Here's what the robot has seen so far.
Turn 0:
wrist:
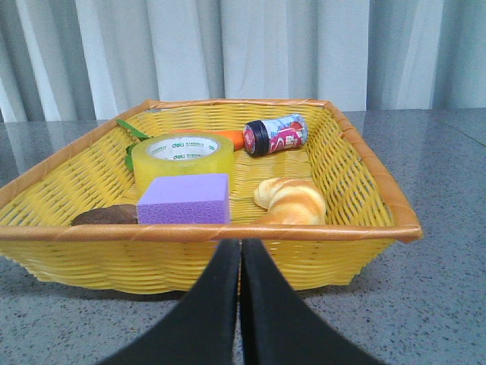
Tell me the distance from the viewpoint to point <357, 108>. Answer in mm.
741
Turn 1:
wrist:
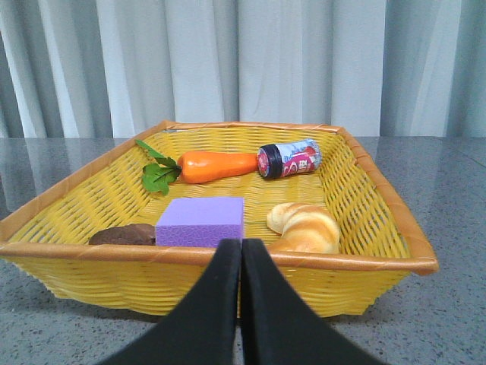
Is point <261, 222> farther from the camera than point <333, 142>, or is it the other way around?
point <333, 142>
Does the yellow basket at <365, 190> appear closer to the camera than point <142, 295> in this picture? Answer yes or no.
no
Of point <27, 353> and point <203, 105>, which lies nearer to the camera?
point <27, 353>
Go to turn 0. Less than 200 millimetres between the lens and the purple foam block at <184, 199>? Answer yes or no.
no
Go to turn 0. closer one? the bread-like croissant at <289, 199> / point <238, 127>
bread-like croissant at <289, 199>
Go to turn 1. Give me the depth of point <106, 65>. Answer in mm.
720
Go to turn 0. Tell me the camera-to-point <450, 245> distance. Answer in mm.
321
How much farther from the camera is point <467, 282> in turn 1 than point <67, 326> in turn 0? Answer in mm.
60
